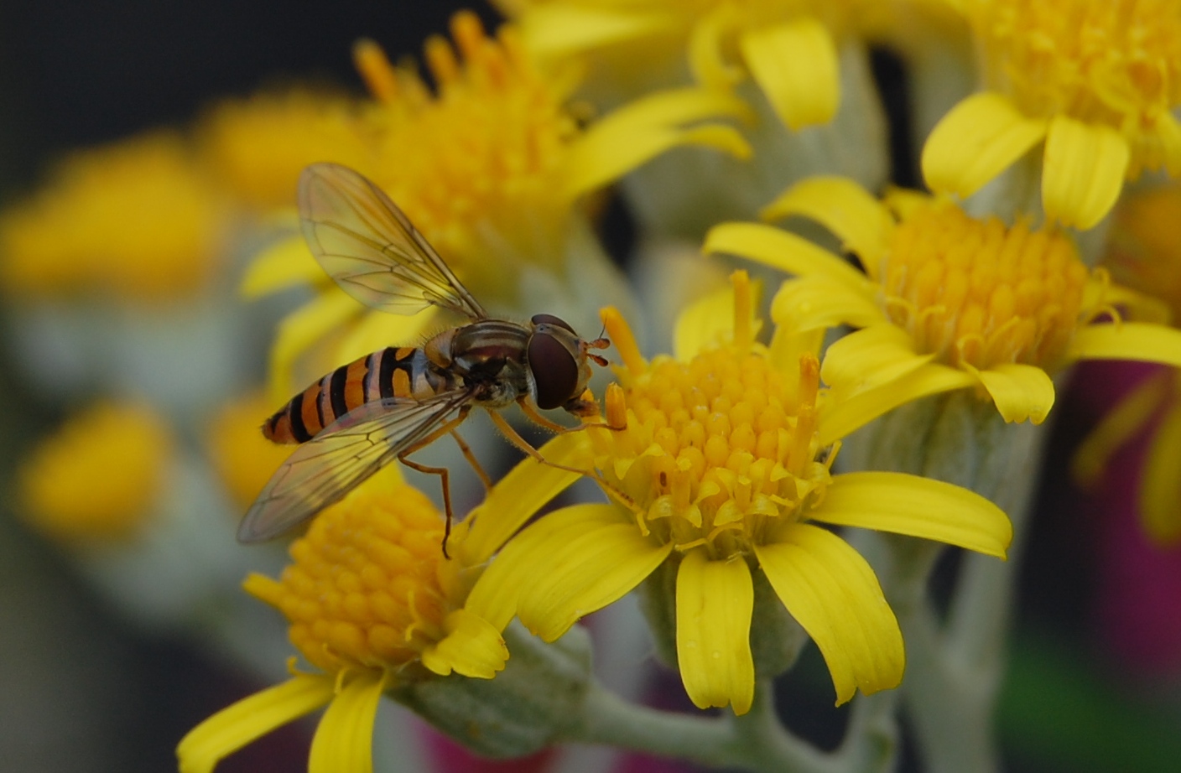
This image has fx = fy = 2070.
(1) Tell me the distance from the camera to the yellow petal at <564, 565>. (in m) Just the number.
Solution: 0.055
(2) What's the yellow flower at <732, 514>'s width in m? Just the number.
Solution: 0.013
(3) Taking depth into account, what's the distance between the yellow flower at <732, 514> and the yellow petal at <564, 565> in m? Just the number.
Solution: 0.005
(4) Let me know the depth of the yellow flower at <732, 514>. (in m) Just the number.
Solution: 0.056
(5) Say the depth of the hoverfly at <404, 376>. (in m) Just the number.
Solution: 0.064
